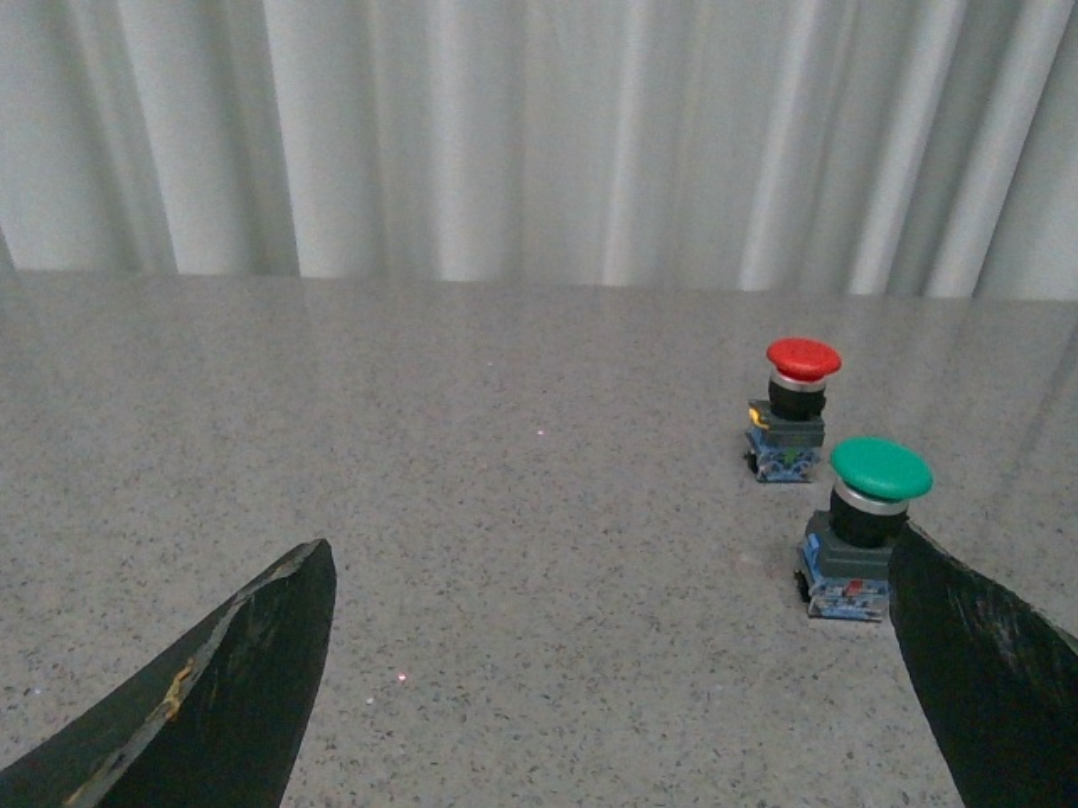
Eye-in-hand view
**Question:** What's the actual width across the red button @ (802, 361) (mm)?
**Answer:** 36

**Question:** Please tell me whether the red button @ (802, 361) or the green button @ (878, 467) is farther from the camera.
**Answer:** red button

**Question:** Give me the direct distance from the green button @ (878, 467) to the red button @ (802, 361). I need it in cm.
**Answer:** 9.9

